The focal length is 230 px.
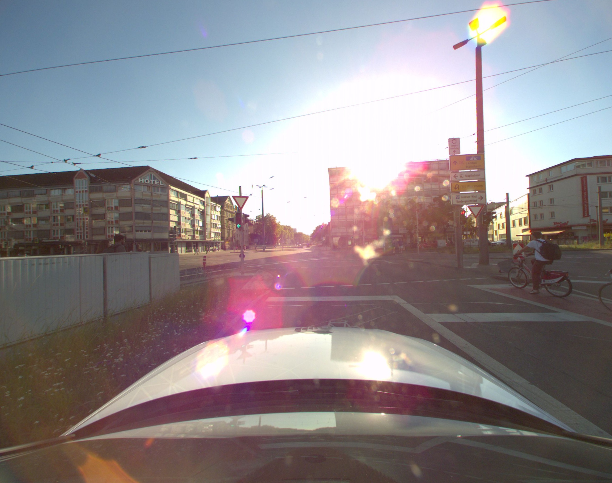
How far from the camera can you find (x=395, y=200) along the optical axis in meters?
53.6

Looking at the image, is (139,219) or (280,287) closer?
(280,287)

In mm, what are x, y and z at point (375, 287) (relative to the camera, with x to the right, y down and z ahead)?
(2191, 1568, 7710)

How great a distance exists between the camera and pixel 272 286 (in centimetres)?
804

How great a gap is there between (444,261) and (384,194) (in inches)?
1599

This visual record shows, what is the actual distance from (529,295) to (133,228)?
61.5 metres

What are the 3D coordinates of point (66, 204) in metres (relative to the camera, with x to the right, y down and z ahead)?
(-54.48, -7.88, 51.19)

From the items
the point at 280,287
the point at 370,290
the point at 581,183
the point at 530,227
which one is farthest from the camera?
the point at 530,227

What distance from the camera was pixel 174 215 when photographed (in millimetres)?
56017

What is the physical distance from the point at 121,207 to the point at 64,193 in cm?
1457

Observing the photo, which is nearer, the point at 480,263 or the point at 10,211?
the point at 480,263

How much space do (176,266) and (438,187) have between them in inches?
2309

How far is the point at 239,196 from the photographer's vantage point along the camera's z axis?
11719mm

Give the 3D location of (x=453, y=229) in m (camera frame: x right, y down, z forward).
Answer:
(32.53, -2.43, 52.15)

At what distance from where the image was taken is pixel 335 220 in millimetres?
55053

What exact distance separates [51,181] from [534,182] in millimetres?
112597

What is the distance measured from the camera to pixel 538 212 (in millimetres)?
51167

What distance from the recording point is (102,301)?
386 cm

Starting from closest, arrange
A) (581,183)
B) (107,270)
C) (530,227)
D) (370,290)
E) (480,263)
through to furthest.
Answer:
(107,270) → (370,290) → (480,263) → (581,183) → (530,227)

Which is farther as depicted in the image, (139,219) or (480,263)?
(139,219)

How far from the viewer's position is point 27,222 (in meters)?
52.7

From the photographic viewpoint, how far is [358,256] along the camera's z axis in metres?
24.6

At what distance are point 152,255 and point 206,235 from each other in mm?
71805
